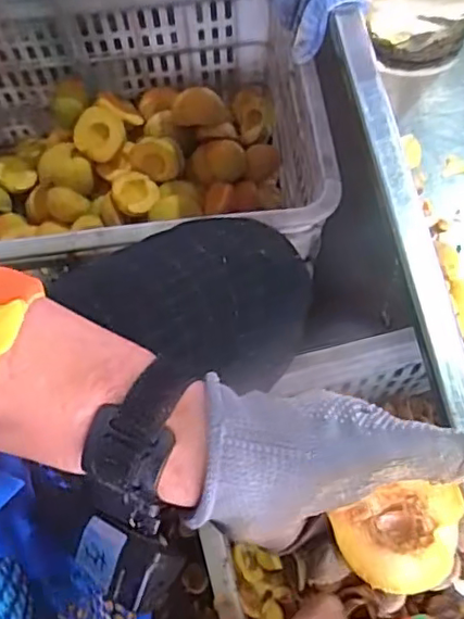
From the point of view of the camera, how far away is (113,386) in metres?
0.27

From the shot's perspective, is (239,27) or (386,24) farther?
(239,27)

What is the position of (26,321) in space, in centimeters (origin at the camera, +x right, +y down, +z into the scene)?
(-8.9, 0.6, 28.0)

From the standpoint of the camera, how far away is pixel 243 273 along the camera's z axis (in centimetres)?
44.0

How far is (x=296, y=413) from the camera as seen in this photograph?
0.867 ft

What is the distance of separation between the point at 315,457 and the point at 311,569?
0.06 meters

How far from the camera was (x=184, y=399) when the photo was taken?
10.55 inches

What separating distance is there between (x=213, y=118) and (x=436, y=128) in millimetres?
398

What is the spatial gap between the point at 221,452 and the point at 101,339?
0.248 feet

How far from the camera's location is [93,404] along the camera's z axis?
0.877ft

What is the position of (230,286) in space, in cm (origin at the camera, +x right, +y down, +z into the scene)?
(0.0, -1.6, 43.5)

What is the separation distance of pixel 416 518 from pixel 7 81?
2.567ft

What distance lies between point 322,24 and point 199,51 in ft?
1.34

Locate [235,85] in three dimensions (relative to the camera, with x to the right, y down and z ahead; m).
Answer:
(0.006, -0.316, 0.908)

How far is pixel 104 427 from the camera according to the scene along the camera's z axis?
0.27 m

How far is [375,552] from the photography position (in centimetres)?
27.3

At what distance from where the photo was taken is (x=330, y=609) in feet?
0.85

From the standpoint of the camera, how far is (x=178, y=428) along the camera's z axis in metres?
0.26

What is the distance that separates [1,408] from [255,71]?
0.71m
